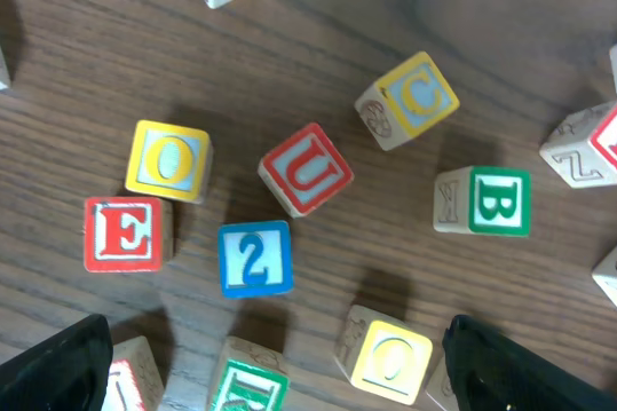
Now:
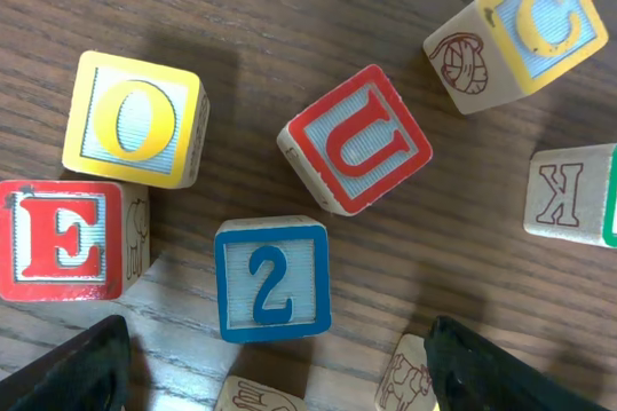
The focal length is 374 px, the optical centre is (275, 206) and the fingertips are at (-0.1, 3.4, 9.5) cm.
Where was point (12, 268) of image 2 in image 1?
[93, 251]
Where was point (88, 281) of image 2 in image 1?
[140, 258]
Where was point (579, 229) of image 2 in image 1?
[458, 223]
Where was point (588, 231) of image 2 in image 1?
[462, 224]
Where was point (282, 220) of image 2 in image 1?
[260, 220]
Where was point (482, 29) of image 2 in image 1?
[381, 99]
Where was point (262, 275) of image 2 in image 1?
[248, 253]
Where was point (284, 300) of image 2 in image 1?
[262, 269]
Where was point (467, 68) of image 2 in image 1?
[379, 121]
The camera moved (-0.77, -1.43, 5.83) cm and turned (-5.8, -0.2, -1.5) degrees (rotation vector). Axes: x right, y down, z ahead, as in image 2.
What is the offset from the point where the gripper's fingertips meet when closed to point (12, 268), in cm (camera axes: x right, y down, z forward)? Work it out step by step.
Same point in image 1: (93, 251)
Lens distortion: small
With the camera's turn undone = (93, 251) rotated by (5.8, 0.2, 1.5) degrees = (95, 208)
Shift in x = 95 - 12 = 83 px
Pixels from centre = 95 - 275 = -180 px
Depth = (focal length * move right - pixels from centre * move ahead) / shift = (374 * (-0.77) - (-180) * 5.83) / 83 = (-287.98 - (-1049.4)) / 83 = 761.42 / 83 = 9.2 cm
Right of the camera = (x - centre x) * depth / focal length = (12 - 275) * 9.2 / 374 = -6.5 cm
Down from the camera = (y - centre y) * depth / focal length = (268 - 206) * 9.2 / 374 = 1.5 cm
From the fingertips = (right, down, depth) - fingertips = (-6.5, 1.5, 9.2) - (-0.1, 3.4, 9.5) = (-6.4, -1.9, -0.3) cm
Between the fingers? no
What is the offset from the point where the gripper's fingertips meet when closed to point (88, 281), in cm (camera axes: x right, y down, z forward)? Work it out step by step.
Same point in image 1: (140, 258)
Lens distortion: small
With the camera's turn undone = (140, 258) rotated by (5.8, 0.2, 1.5) degrees = (142, 216)
Shift in y = 216 - 281 = -65 px
Pixels from centre = 216 - 206 = 10 px
Depth = (focal length * move down - pixels from centre * move ahead) / shift = (374 * (-1.43) - 10 * 5.83) / (-65) = (-534.82 - 58.3) / (-65) = -593.12 / (-65) = 9.1 cm
Right of the camera = (x - centre x) * depth / focal length = (88 - 275) * 9.1 / 374 = -4.5 cm
Down from the camera = (y - centre y) * depth / focal length = (281 - 206) * 9.1 / 374 = 1.8 cm
From the fingertips = (right, down, depth) - fingertips = (-4.5, 1.8, 9.1) - (-0.1, 3.4, 9.5) = (-4.4, -1.6, -0.4) cm
Between the fingers? maybe
